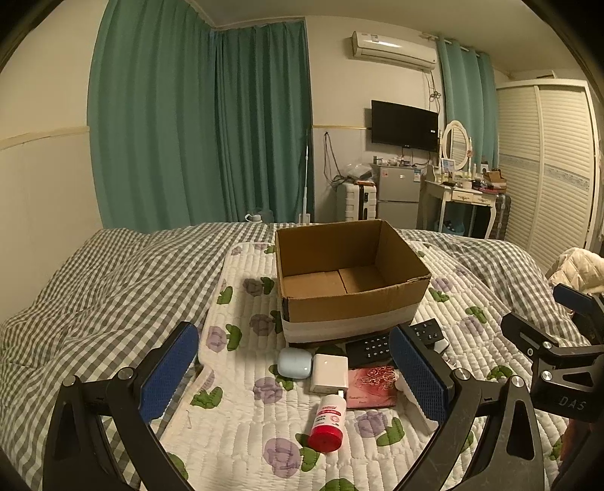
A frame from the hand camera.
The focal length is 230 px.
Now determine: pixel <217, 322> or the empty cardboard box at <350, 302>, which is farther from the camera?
pixel <217, 322>
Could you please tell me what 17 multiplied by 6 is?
102
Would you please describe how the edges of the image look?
Curved and darkened at the corners, like a wide-angle lens.
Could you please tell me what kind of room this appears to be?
It appears to be a bedroom.
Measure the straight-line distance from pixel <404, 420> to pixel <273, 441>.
about 0.161m
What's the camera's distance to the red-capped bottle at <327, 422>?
about 0.199m
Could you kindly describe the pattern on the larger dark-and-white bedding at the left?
It has a black-and-white checked pattern.
